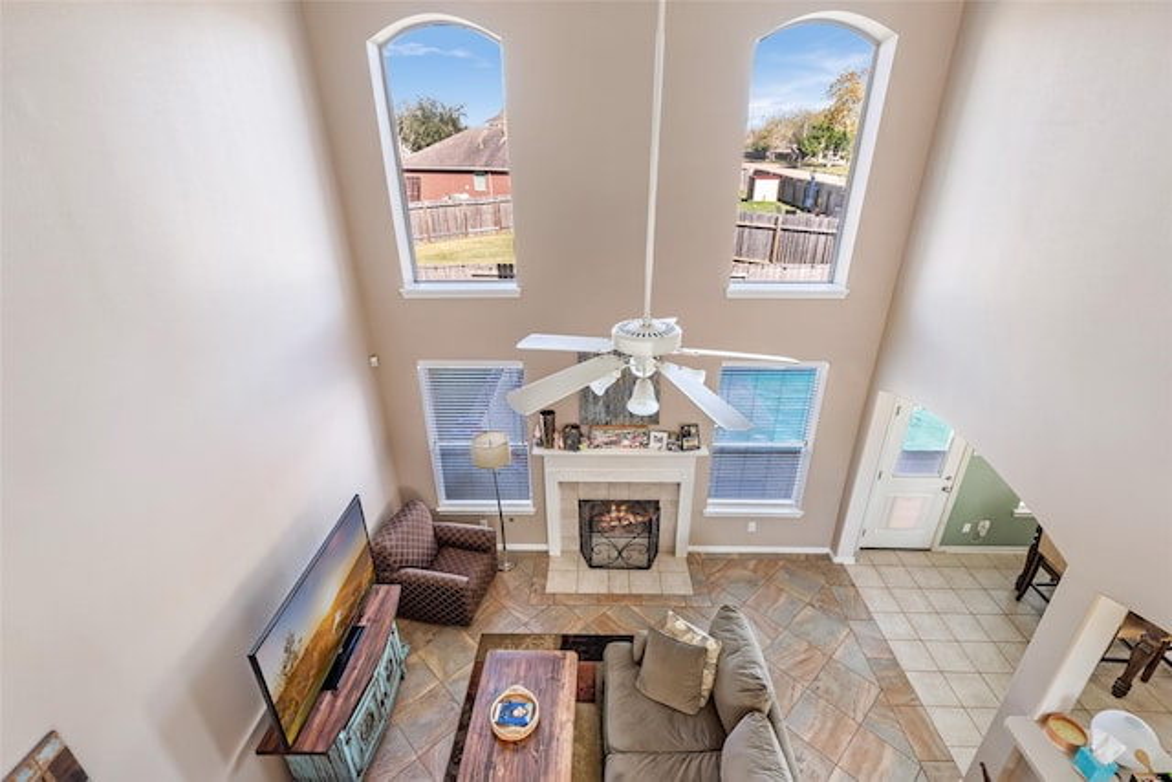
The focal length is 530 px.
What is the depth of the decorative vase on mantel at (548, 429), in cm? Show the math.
Edges: (547, 409), (547, 448)
Actual span ~ 39.9 cm
Span in the image = 448 - 409 = 39 px
Distance from the camera = focal length * actual span / span in the image = 530 * 39.9 / 39 = 542.2 cm
